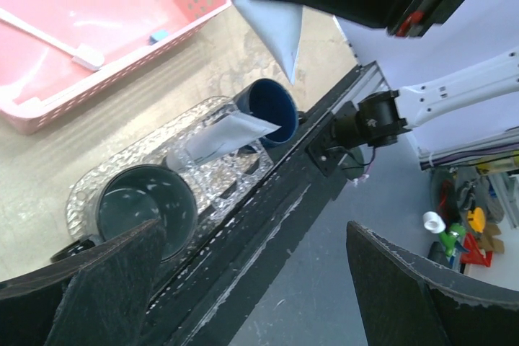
What forward advance puts the fingertips level with the pink basket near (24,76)? Use centimeters. Reply in plain English. Along where the gripper points, the separation between its tips and the pink basket is 19.9 cm.
how far is the pink basket off the gripper centerline, left or right? Use centimeters. Reply in plain English. The side-to-side move that centers the gripper on the pink basket is 23.9 cm to the left.
